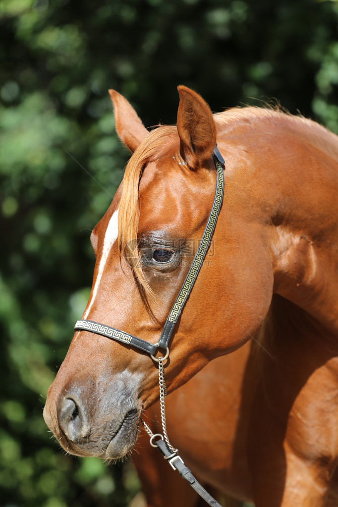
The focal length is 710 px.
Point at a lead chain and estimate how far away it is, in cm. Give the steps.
Location: (162, 409)
Edge pixels: (160, 357), (172, 452)
Size in pixels = √((172 − 160)² + (452 − 357)²) = 96 px
True size ≈ 16.0 cm
Distance from the camera = focal length × true size / size in pixels = 710 × 16.0 / 96 = 118.3 cm
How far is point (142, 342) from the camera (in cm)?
114.1
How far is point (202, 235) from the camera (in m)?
1.161
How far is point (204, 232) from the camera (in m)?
1.160
